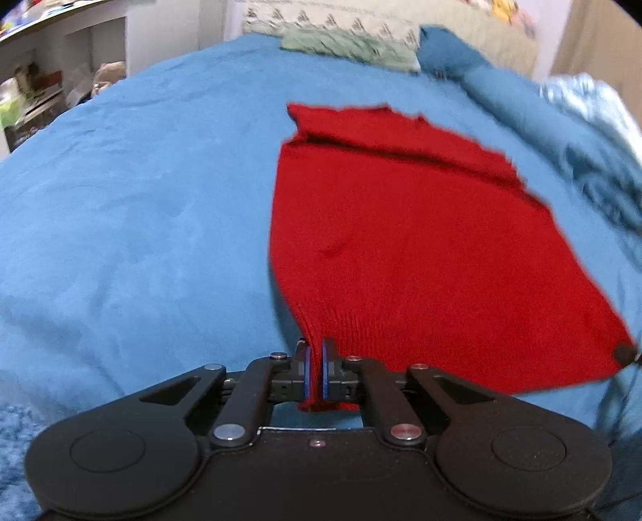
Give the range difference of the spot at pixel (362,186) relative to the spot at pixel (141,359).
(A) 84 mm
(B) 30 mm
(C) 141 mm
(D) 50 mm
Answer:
(C) 141 mm
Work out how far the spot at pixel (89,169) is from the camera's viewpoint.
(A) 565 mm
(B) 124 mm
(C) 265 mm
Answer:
(C) 265 mm
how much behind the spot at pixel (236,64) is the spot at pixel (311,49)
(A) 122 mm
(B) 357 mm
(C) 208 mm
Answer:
(B) 357 mm
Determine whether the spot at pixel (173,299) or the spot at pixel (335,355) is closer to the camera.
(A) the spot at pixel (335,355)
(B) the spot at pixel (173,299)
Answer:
(A) the spot at pixel (335,355)
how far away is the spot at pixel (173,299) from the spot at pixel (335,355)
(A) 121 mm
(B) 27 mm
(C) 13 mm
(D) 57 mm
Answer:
(A) 121 mm
